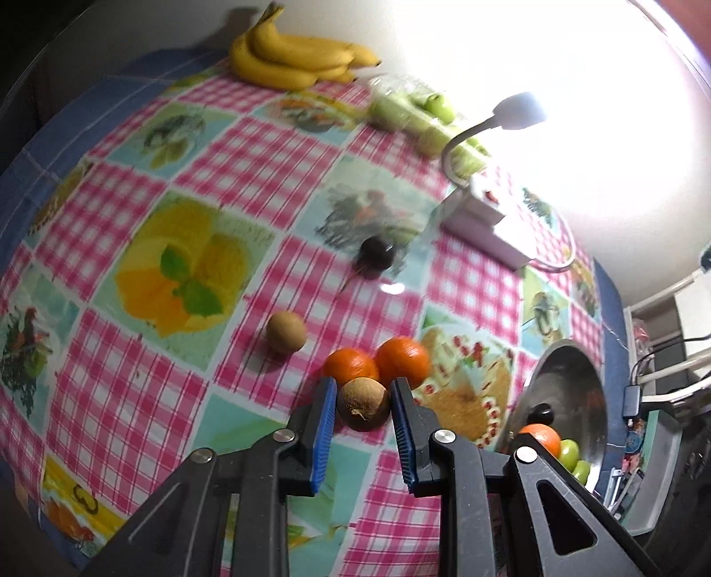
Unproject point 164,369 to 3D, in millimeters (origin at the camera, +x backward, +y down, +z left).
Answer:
(-138, 36, 124)

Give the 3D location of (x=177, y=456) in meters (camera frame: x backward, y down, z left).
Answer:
(-0.122, 0.089, 0.112)

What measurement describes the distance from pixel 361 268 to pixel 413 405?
0.133 m

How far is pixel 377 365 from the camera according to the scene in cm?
16.7

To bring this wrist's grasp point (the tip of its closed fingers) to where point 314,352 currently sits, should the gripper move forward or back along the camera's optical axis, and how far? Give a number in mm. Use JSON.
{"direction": "forward", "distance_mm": 46}

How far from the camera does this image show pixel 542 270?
0.990 ft

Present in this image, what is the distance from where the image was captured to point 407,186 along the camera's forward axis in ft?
0.847

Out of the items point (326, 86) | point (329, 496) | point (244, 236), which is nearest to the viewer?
point (329, 496)

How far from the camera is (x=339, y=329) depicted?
0.615 ft

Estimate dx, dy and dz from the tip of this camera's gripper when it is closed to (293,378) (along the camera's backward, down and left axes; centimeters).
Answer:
(-3.5, 0.7, 4.2)

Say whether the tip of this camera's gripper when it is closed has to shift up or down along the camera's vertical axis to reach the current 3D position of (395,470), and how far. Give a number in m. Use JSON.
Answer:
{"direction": "down", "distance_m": 0.076}

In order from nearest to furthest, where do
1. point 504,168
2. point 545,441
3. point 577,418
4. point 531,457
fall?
point 531,457 < point 545,441 < point 577,418 < point 504,168

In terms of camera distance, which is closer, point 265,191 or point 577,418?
point 265,191

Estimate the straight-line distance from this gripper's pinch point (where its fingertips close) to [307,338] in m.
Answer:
0.061

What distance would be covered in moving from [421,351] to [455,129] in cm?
30.8

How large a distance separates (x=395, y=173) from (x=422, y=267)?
0.113 metres

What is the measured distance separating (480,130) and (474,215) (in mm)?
87

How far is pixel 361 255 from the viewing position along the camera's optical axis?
202 mm

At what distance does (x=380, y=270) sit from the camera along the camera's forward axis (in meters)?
0.213

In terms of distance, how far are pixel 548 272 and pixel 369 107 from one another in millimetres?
317

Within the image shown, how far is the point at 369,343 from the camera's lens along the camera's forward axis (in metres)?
0.191

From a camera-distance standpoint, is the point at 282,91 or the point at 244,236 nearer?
the point at 244,236

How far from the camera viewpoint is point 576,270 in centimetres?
34.9

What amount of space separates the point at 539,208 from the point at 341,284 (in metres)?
0.391

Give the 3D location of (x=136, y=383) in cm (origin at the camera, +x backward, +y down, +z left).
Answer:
(-12.7, 4.6, 14.3)

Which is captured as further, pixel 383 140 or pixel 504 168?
pixel 504 168

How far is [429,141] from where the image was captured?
0.270 metres
